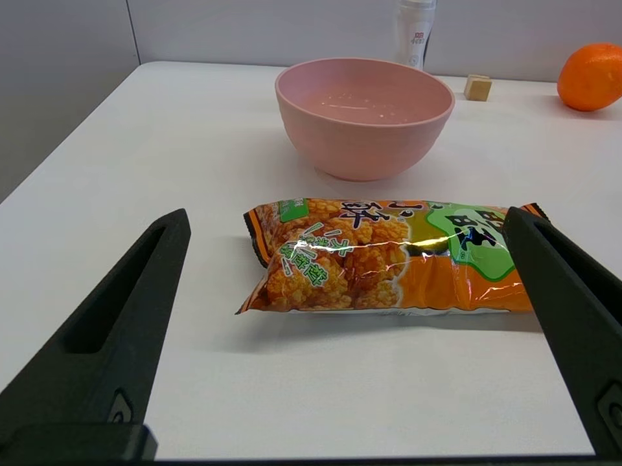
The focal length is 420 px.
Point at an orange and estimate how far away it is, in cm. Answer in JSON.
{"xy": [597, 70], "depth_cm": 47.9}
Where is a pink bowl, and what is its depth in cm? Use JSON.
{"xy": [364, 107], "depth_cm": 41.8}
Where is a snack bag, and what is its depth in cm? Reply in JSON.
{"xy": [358, 256], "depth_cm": 23.3}
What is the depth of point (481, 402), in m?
0.216
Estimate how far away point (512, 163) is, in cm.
41.1
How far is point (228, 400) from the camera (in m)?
0.211
